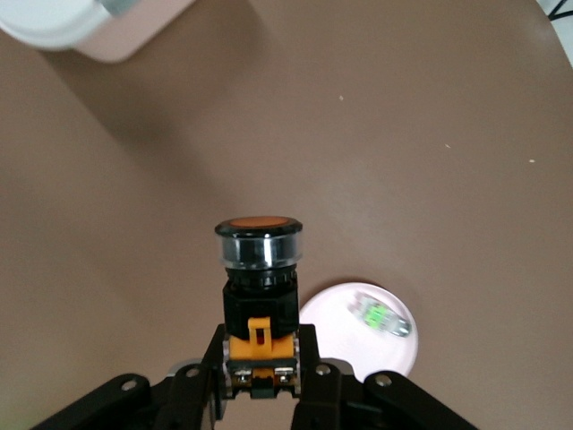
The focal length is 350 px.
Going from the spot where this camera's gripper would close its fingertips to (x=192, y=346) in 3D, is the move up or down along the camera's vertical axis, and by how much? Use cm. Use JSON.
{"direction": "down", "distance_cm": 13.2}

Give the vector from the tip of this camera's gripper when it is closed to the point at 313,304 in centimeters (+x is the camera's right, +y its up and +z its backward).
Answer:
(4.7, -6.6, -33.4)

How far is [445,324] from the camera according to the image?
523mm

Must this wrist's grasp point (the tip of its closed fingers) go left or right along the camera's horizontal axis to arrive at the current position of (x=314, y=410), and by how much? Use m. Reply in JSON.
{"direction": "right", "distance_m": 0.018}

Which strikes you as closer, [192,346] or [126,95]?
[126,95]

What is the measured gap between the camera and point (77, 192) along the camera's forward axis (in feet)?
1.57

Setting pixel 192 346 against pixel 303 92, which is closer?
pixel 303 92

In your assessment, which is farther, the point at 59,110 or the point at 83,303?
the point at 83,303

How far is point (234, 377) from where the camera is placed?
13.0 cm

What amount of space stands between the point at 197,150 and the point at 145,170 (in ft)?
0.26

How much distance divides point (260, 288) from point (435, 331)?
19.08 inches

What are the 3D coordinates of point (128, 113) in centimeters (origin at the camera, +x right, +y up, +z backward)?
(-21.9, 14.1, -47.1)

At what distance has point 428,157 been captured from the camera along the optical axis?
49.4 cm

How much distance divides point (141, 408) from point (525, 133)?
0.58 metres

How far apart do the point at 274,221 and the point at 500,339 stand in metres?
0.55

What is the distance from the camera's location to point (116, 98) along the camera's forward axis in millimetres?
468

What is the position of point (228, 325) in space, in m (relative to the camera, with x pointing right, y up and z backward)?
(-0.023, -0.041, -0.130)

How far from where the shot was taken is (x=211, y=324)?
0.51m

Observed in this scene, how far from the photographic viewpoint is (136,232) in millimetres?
489

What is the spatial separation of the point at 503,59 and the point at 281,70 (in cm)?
31.3

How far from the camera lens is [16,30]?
31.2 centimetres

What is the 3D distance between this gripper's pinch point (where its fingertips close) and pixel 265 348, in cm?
3.9

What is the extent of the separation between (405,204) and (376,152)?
8.6 cm

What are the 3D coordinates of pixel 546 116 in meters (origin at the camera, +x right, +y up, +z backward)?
(0.372, 0.145, -0.494)

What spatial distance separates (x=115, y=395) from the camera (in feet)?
0.34
